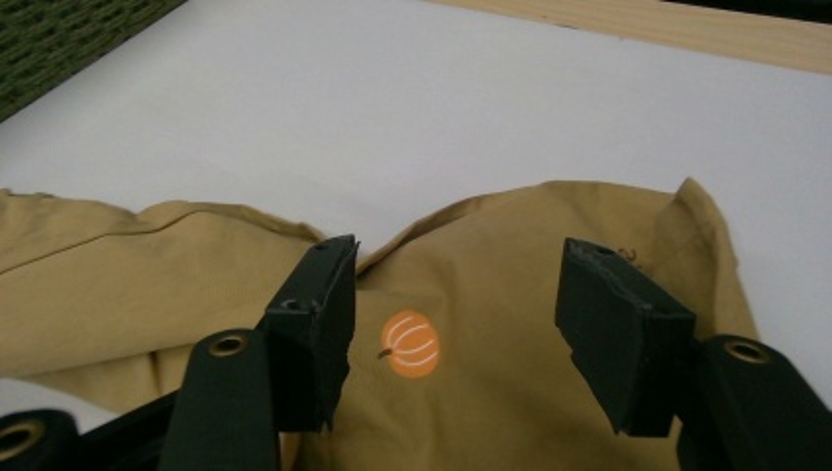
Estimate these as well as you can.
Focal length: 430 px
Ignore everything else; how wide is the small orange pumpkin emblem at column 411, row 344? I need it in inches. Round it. 1
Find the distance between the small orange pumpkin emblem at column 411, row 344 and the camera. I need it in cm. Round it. 17
